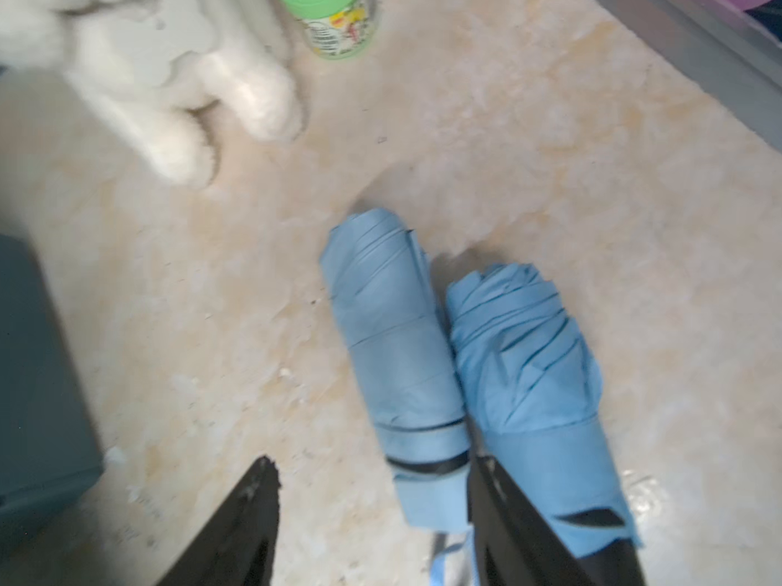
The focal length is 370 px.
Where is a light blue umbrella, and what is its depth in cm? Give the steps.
Location: (374, 263)
Edge pixels: (359, 385), (453, 361)
Size in the image = √((453 - 359)² + (385 - 361)²) = 97 px
Real size ≈ 5.1 cm
Depth = focal length · real size / size in the image = 370 · 5.1 / 97 = 19.5 cm
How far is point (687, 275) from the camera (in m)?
0.209
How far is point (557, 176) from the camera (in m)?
0.236
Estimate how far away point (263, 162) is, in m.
0.290
